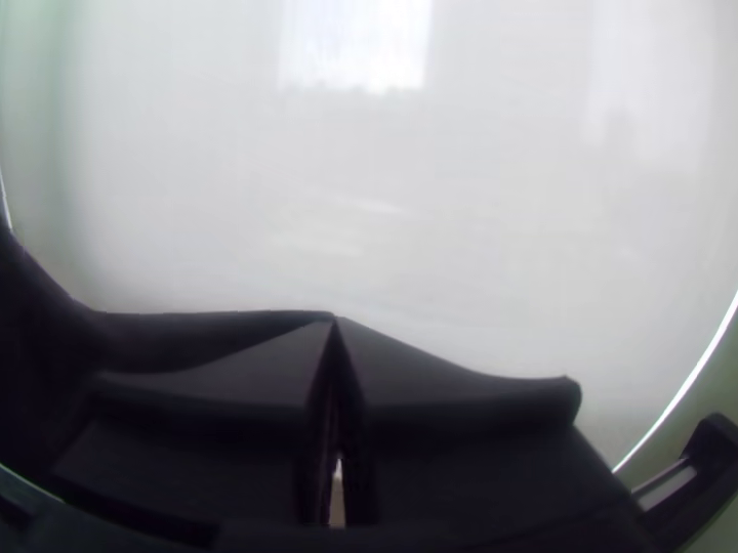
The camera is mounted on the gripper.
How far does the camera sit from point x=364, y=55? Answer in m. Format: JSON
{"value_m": 0.34}

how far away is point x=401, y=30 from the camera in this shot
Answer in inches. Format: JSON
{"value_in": 13}

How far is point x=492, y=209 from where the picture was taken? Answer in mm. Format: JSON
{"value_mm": 393}

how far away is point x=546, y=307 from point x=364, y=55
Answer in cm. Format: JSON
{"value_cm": 39}

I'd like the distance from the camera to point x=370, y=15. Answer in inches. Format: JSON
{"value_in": 12}

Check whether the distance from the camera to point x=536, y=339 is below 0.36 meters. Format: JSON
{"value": false}

